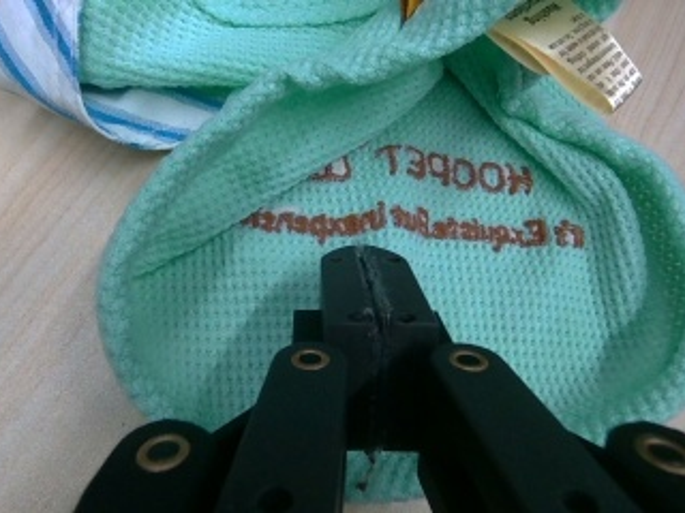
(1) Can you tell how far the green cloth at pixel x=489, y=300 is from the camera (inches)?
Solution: 4.0
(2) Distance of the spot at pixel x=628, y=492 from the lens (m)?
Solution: 0.054
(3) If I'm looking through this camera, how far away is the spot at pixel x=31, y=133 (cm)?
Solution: 11.5
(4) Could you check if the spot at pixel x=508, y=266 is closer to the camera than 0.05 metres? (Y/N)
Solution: N.
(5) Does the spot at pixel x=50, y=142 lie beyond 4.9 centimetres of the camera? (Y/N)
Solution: Y.
